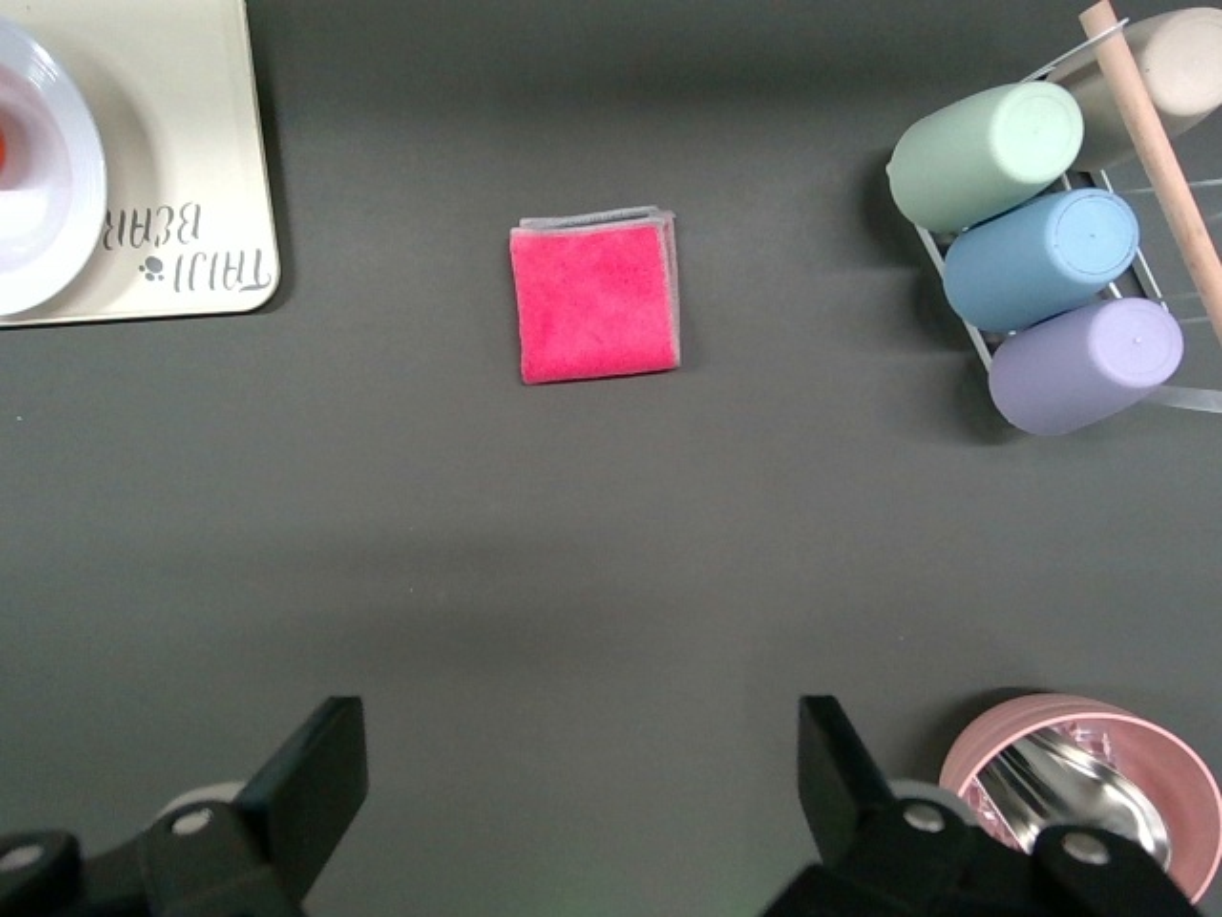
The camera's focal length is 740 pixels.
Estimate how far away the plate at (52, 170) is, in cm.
53.2
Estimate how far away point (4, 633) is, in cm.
64.7
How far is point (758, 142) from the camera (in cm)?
53.9
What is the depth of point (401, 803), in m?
0.653
